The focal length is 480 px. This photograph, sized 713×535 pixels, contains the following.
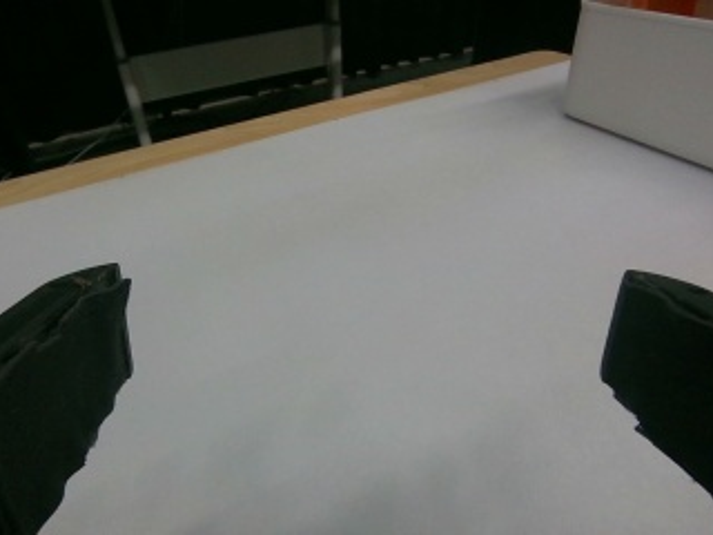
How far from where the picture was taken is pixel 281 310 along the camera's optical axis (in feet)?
0.823

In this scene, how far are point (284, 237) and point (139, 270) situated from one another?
89mm

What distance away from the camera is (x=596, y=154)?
39.4 centimetres

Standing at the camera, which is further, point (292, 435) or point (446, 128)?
point (446, 128)

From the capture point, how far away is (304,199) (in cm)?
33.8

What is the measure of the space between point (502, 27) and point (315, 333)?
1497 millimetres

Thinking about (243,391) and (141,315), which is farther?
(141,315)

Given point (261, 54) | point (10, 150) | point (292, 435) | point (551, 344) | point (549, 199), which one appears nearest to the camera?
point (292, 435)

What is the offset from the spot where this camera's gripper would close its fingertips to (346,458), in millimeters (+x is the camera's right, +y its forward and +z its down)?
(-6, 75, 68)

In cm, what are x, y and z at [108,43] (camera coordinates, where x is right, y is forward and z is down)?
(-82.7, 153.9, -74.7)

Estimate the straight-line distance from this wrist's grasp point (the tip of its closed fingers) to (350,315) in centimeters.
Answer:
13.7

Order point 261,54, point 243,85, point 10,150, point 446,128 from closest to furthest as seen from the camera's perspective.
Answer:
point 446,128 → point 10,150 → point 261,54 → point 243,85

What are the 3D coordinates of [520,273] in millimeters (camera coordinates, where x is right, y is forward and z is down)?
(91, 278, 3)

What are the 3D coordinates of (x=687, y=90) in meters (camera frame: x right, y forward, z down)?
(0.234, 0.359, -0.126)

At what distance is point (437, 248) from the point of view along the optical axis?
29.6 centimetres

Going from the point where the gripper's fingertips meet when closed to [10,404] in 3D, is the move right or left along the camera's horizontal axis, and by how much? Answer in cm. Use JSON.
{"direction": "left", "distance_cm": 4.5}

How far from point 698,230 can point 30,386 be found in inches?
14.15

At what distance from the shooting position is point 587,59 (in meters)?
0.410

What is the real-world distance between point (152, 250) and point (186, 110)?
77.41 inches

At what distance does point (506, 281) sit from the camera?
0.272 metres

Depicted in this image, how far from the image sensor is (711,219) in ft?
1.059

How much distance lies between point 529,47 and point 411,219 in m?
1.334

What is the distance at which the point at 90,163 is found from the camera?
42.0cm

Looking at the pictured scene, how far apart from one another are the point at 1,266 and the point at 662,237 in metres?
0.403

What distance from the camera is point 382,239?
302 millimetres

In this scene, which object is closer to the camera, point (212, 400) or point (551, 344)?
point (212, 400)

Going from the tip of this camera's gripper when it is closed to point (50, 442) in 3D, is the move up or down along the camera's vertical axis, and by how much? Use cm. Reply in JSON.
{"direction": "down", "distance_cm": 1.8}
